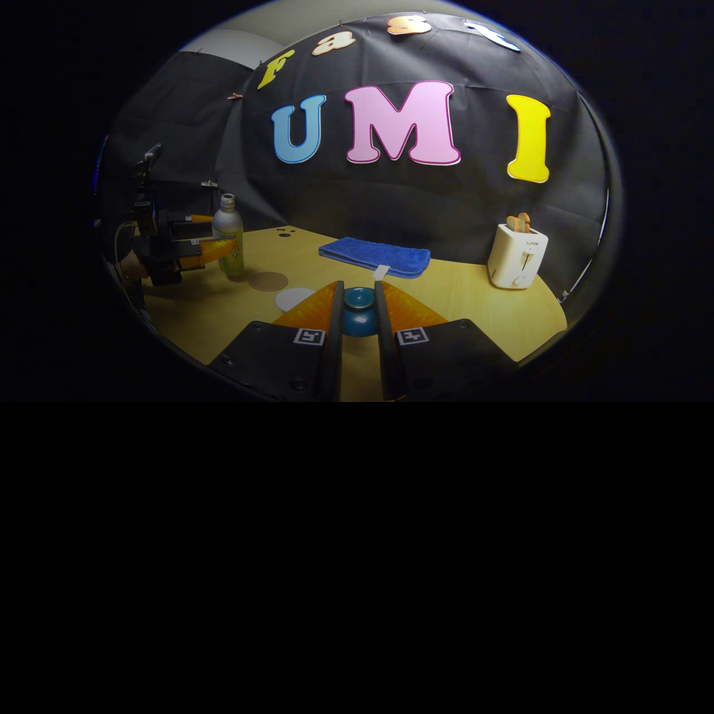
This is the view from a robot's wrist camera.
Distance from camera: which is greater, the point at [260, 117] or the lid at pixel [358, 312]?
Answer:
The point at [260, 117].
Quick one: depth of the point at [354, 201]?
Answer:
0.651 m.
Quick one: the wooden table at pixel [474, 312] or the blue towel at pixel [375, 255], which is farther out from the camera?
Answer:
The blue towel.
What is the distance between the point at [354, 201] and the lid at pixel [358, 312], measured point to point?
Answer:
0.561 m.
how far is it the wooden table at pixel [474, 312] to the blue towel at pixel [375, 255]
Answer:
0.358 m.
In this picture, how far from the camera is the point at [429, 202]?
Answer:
0.519 m.
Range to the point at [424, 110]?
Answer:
0.436 m.
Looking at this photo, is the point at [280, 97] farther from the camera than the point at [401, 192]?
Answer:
Yes.
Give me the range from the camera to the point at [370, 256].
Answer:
0.543 m.
